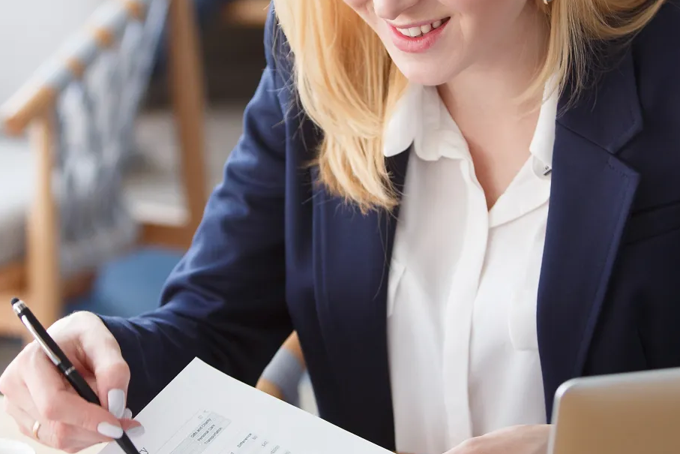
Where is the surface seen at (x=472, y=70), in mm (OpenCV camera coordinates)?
(133, -157, 1576)

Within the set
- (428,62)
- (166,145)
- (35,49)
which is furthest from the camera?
(166,145)

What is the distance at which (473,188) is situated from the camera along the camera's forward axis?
5.12 feet

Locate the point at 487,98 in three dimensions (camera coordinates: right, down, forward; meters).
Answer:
(0.15, -0.13, 1.58)

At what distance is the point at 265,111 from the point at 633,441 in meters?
0.77

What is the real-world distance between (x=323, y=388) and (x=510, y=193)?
300mm

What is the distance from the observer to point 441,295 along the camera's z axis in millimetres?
1589

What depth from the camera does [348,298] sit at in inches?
62.6

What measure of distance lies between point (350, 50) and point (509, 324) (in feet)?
1.06

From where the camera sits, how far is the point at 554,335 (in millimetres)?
1506

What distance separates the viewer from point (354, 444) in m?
1.23

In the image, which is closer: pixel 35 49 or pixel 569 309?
pixel 569 309

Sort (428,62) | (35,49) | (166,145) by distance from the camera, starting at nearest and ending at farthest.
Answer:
(428,62)
(35,49)
(166,145)

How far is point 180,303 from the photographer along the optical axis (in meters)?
1.60

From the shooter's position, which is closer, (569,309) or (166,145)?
(569,309)

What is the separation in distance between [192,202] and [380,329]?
1.95 metres

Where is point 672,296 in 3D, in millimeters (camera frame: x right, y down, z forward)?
(317, 66, 1506)

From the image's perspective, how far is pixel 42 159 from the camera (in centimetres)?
271

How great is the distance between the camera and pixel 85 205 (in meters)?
2.94

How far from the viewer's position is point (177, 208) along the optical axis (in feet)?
12.8

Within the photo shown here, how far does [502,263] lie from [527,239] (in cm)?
3

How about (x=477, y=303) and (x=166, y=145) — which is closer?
(x=477, y=303)

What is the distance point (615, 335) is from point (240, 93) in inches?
125
